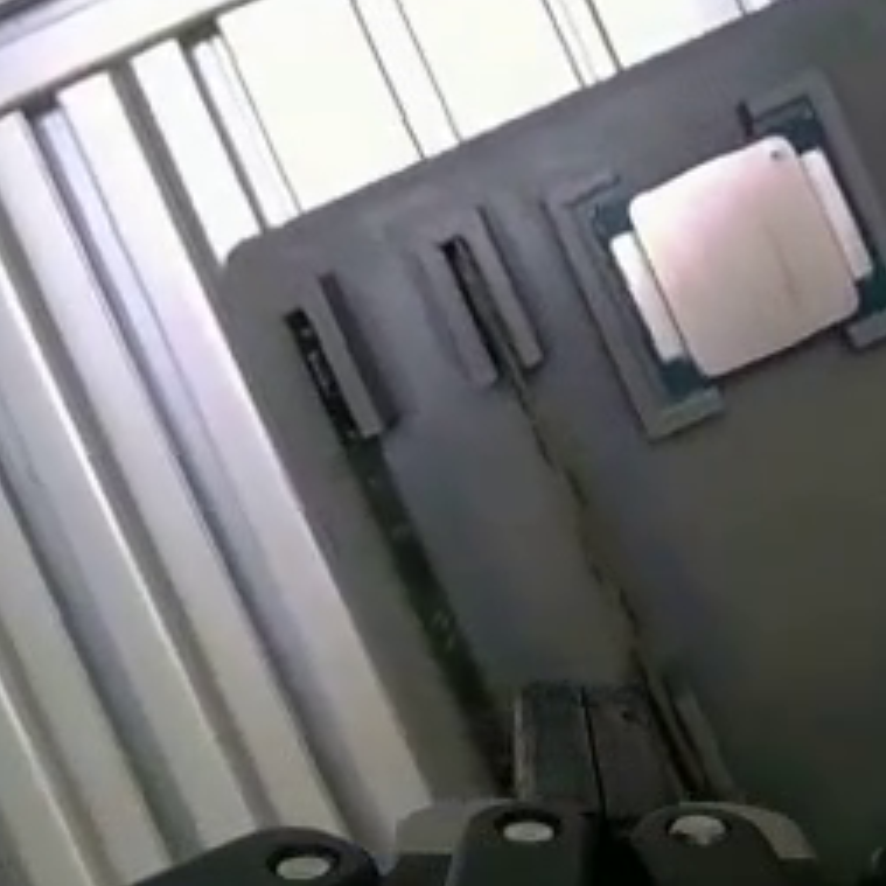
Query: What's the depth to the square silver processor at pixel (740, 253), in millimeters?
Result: 289
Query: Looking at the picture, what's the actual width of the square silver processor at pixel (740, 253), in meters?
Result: 0.049
